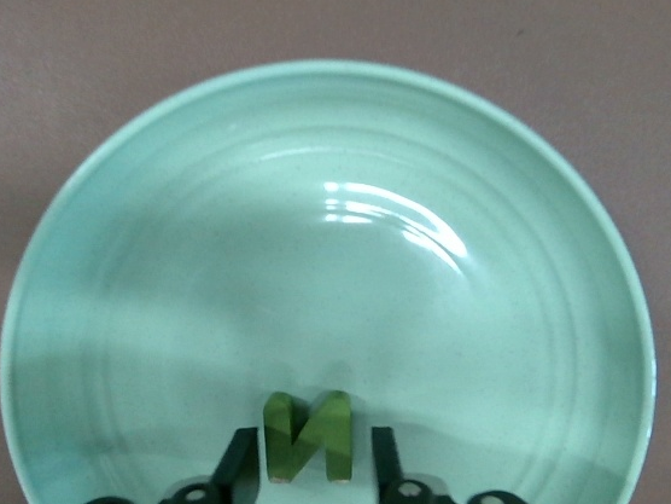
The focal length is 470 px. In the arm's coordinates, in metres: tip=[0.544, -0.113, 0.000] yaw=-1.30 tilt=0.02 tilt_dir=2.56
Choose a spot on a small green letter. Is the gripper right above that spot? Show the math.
Small green letter: at (295, 442)
Going straight down, the gripper lands at: (313, 452)
Offset right in the picture ≈ -0.005 m
Offset up in the picture ≈ 0.008 m
Picture right, in the arm's axes = (cos(yaw), sin(yaw)) = (cos(-1.30), sin(-1.30)) = (0.267, -0.964)
Picture up, in the arm's axes = (-sin(yaw), cos(yaw)) = (0.964, 0.267)
Move = offset right × picture right + offset up × picture up = -0.005 × (0.267, -0.964) + 0.008 × (0.964, 0.267) = (0.006, 0.007) m
Goal = tip + move = (0.544, -0.113) + (0.006, 0.007) = (0.550, -0.106) m
Length of the move = √(0.006² + 0.007²) = 0.009 m
Lined up (within 0.02 m)? 0.009 < 0.02, so yes
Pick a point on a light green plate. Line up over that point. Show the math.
Light green plate: at (310, 229)
Going straight down, the gripper lands at: (313, 452)
Offset right in the picture ≈ 0.001 m
Offset up in the picture ≈ 0.079 m
Picture right, in the arm's axes = (cos(yaw), sin(yaw)) = (cos(-1.30), sin(-1.30)) = (0.267, -0.964)
Picture up, in the arm's axes = (-sin(yaw), cos(yaw)) = (0.964, 0.267)
Move = offset right × picture right + offset up × picture up = 0.001 × (0.267, -0.964) + 0.079 × (0.964, 0.267) = (0.076, 0.020) m
Goal = tip + move = (0.544, -0.113) + (0.076, 0.020) = (0.620, -0.093) m
Length of the move = √(0.076² + 0.020²) = 0.079 m
Lined up before the move (within 0.02 m)? 0.079 ≥ 0.02, so no
